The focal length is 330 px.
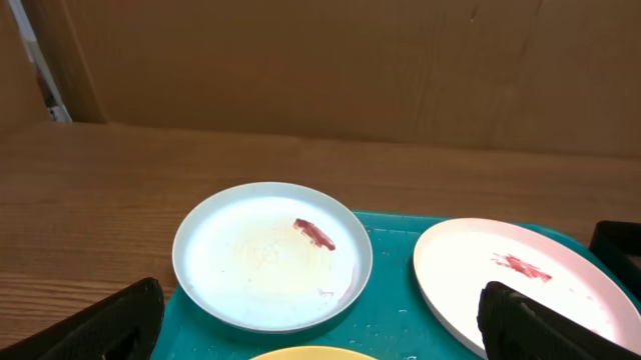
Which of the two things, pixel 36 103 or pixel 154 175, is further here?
pixel 36 103

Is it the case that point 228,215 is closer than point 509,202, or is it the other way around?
point 228,215

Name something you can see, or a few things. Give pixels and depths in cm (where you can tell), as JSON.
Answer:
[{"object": "white plate", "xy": [521, 285]}, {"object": "blue plate", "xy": [270, 254], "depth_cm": 32.1}]

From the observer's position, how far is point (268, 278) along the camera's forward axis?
11.73 inches

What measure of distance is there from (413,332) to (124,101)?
656 millimetres

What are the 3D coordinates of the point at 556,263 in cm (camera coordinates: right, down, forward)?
(24.6, 8.6, 33.7)

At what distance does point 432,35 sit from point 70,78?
0.67 meters

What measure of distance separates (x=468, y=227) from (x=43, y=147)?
637 mm

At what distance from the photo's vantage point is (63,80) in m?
0.62

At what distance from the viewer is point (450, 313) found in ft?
0.92

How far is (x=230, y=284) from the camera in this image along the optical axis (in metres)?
0.29

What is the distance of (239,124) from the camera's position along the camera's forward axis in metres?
0.63

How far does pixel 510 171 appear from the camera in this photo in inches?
21.22

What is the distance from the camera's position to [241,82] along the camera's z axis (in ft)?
1.92

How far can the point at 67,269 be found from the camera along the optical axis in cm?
30.1

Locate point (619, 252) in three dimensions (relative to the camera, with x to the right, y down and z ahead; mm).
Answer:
(294, 71, 318)

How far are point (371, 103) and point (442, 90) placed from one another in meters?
0.12

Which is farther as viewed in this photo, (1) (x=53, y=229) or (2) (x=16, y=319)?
(1) (x=53, y=229)
